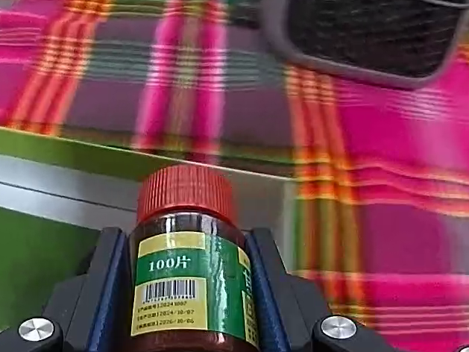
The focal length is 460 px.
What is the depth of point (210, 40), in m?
0.26
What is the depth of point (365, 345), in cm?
7.1
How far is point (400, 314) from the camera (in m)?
0.15
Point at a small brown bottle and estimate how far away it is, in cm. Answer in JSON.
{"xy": [190, 341], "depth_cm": 7.9}
